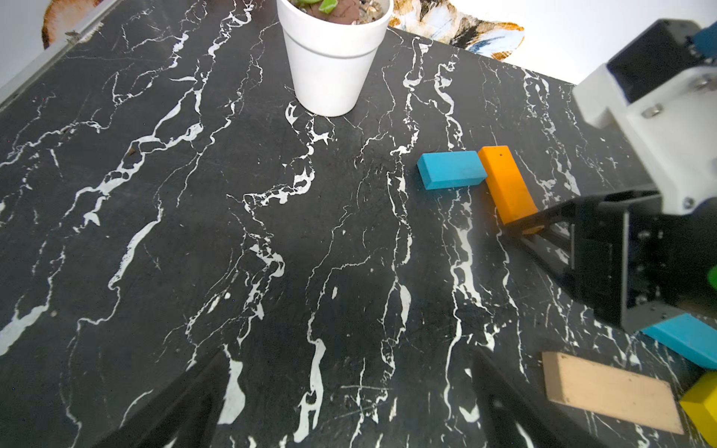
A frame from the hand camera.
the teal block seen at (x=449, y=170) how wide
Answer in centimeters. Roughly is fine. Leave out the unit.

3

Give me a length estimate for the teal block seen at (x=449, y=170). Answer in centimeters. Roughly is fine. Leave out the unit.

6

